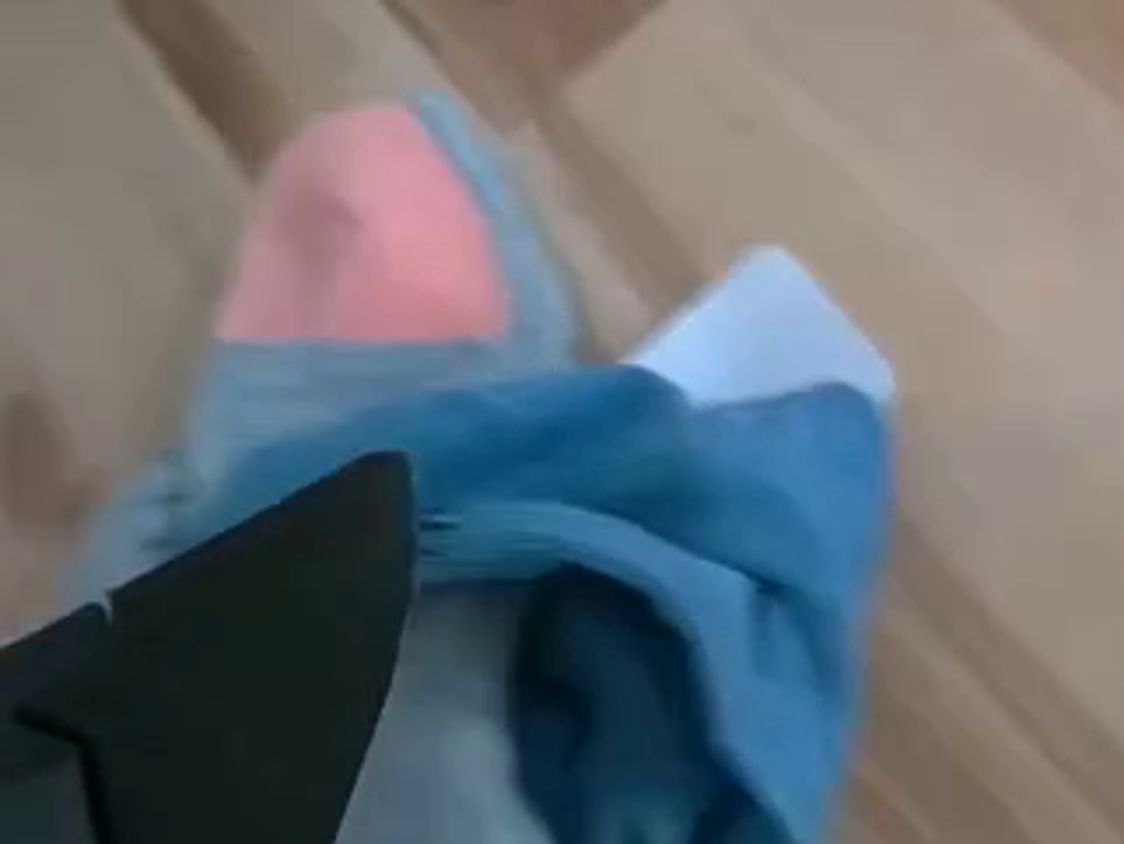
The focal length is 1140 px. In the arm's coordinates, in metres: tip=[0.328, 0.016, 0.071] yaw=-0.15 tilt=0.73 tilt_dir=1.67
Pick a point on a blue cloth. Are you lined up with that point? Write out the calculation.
Blue cloth: at (684, 520)
Spot straight below the gripper: (855, 556)
Error right in the image ≈ -0.022 m
Error up in the image ≈ 0.004 m
Image right, in the arm's axes = (cos(yaw), sin(yaw)) = (cos(-0.15), sin(-0.15)) = (0.989, -0.149)
Image up, in the arm's axes = (-sin(yaw), cos(yaw)) = (0.149, 0.989)
Move = error right × image right + error up × image up = -0.022 × (0.989, -0.149) + 0.004 × (0.149, 0.989) = (-0.021, 0.007) m
Goal = tip + move = (0.328, 0.016) + (-0.021, 0.007) = (0.307, 0.023) m
Distance to move = √((-0.021)² + 0.007²) = 0.022 m
Lined up (within 0.02 m)? 0.022 ≥ 0.02, so no
